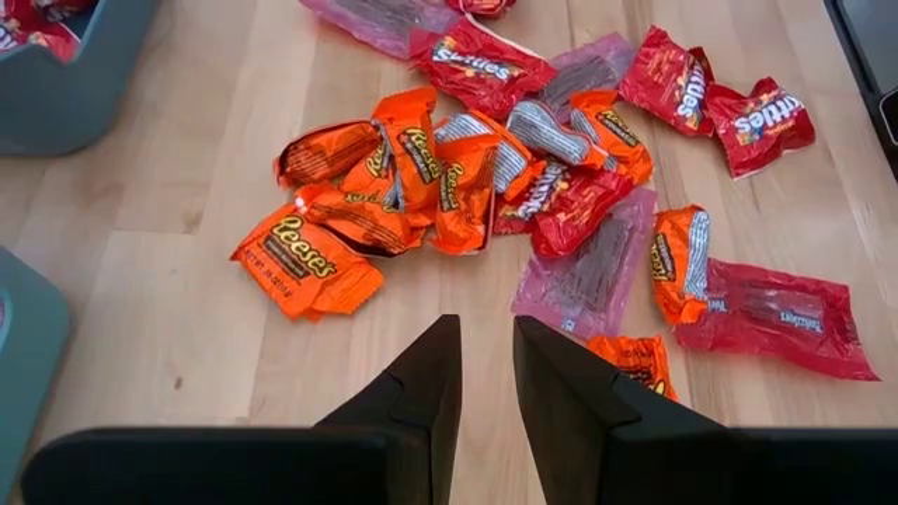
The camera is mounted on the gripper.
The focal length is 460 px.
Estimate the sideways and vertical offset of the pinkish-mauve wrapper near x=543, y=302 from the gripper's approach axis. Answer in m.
right: 0.042 m, down: 0.058 m

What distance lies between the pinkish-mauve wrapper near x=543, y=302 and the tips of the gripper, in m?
0.158 m

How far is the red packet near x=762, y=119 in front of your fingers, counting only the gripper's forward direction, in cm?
22.5 cm

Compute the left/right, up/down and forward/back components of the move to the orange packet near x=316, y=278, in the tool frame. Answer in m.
left: 0.083 m, down: 0.038 m, forward: 0.127 m

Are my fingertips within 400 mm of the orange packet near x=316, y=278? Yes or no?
yes

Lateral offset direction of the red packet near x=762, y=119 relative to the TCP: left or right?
right

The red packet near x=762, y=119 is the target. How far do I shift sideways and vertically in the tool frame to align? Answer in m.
right: 0.200 m, up: 0.039 m

